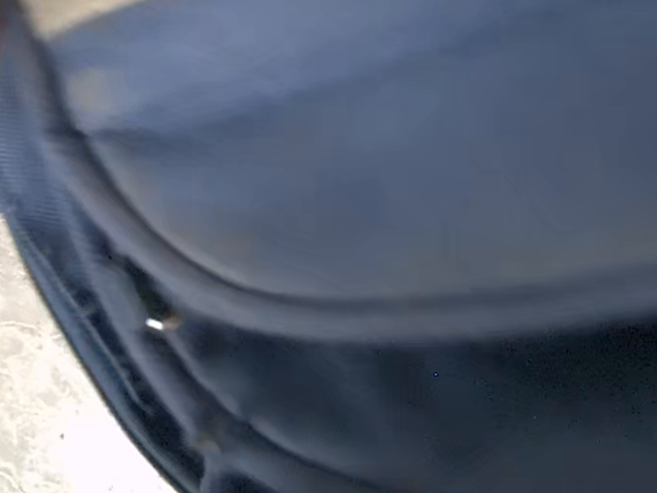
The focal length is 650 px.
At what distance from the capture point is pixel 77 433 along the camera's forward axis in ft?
0.707

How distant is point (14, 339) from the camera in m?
0.219

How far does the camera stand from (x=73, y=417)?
215mm

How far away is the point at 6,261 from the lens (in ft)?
0.712
